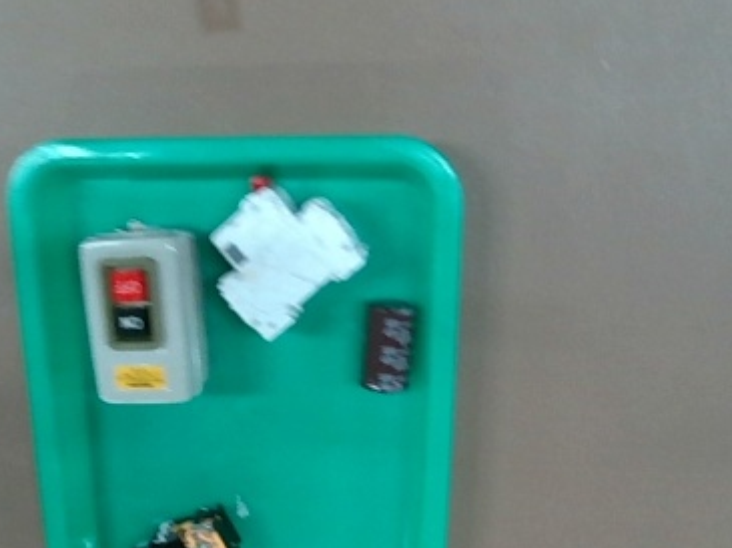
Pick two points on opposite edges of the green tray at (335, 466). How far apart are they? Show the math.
True span ≈ 26.2 cm
Edges: (31, 399), (452, 399)
Span in pixels = 452 - 31 = 421 px
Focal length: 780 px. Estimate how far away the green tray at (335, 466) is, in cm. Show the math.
Distance from the camera = focal length * true span / span in pixels = 780 * 26.2 / 421 = 48.5 cm
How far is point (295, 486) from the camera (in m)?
0.514
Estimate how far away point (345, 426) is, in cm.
49.6
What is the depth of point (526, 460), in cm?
48.7
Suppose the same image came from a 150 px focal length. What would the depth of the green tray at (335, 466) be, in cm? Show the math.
Distance from the camera = focal length * true span / span in pixels = 150 * 26.2 / 421 = 9.3 cm
